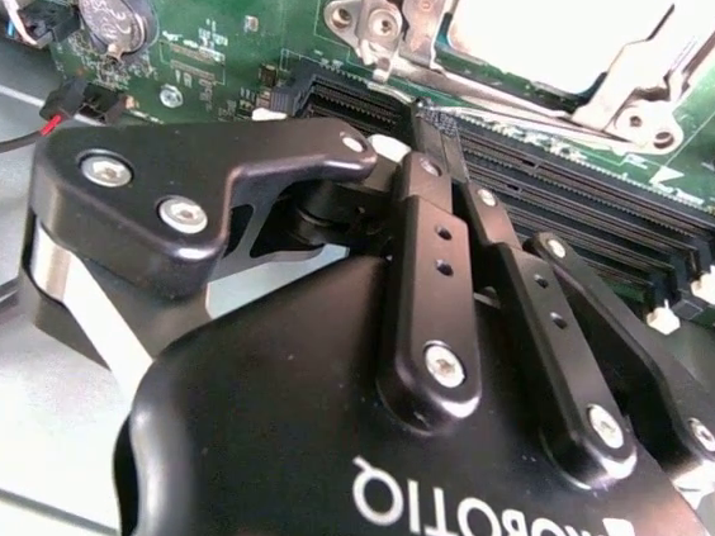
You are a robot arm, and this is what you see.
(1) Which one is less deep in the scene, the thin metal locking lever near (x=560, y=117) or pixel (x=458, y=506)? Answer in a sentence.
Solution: In this photo, of the thin metal locking lever near (x=560, y=117) and pixel (x=458, y=506), the one closer to the camera is pixel (x=458, y=506).
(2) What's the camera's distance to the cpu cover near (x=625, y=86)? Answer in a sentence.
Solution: In camera coordinates, the cpu cover near (x=625, y=86) has a depth of 0.120 m.
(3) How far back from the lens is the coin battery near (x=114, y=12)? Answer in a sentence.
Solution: The coin battery near (x=114, y=12) is at a depth of 0.134 m.
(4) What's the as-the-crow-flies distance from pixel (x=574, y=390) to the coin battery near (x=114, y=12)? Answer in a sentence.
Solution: distance from pixel (x=574, y=390) to the coin battery near (x=114, y=12) is roughly 0.144 m
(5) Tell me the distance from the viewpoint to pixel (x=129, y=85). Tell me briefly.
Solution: Measured from the camera, pixel (x=129, y=85) is 0.157 m away.
